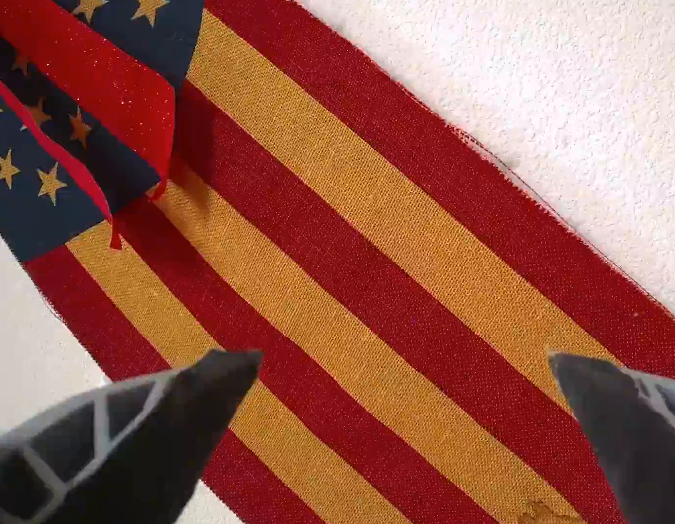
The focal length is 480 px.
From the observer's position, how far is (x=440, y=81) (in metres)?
0.303

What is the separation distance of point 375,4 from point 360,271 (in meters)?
0.184

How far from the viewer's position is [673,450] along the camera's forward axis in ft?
0.217

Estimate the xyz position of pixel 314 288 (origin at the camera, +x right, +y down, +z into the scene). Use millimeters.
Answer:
(-17, 20, 349)

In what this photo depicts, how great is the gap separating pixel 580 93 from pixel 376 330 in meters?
0.208

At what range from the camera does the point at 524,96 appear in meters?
0.285

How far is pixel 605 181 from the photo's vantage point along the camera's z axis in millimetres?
276

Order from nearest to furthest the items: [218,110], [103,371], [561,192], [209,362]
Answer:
[209,362], [561,192], [218,110], [103,371]

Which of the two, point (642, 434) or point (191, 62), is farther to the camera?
point (191, 62)

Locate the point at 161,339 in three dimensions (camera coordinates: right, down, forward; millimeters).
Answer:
(-145, 64, 406)

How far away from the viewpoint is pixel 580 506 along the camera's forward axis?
0.996ft

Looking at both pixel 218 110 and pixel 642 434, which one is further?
pixel 218 110

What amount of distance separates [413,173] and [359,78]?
7.3 centimetres

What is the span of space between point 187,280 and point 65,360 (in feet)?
0.585

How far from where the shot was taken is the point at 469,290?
31.1cm

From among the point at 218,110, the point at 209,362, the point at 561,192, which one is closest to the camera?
the point at 209,362

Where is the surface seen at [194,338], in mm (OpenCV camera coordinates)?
(-115, 61, 395)

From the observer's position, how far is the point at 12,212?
45.2 centimetres

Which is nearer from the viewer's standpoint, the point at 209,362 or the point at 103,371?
the point at 209,362

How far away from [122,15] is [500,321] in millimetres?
379

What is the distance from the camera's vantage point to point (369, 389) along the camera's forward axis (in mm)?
347

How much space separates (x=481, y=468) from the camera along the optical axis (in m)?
0.329

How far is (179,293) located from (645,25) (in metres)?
0.383
